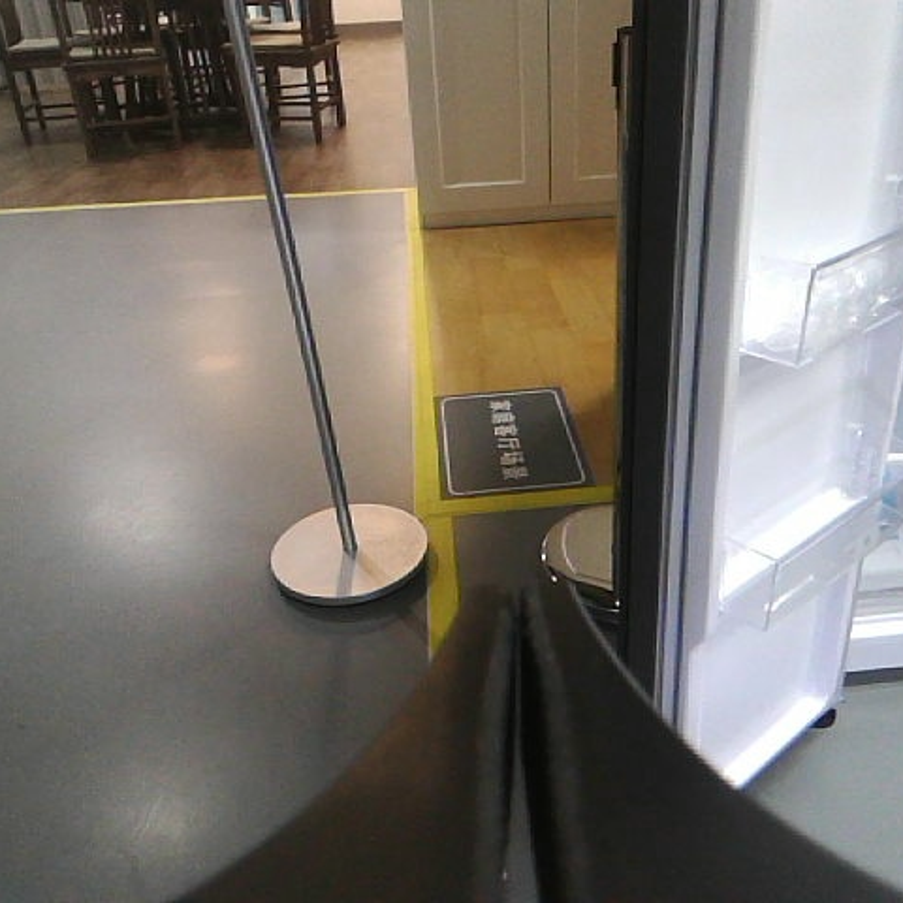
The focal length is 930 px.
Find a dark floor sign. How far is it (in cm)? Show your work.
Location: (505, 441)
Endpoints: (441, 447), (574, 436)
Size in pixels = √((574 − 441)² + (447 − 436)²) = 133 px
Real size ≈ 28.7 cm
Depth = focal length × real size ÷ size in pixels = 930 × 28.7 ÷ 133 = 200.7 cm
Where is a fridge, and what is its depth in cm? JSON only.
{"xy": [881, 196], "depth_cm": 85.4}
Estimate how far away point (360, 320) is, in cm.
264.8
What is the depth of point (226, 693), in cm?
137.7
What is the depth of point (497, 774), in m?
0.076
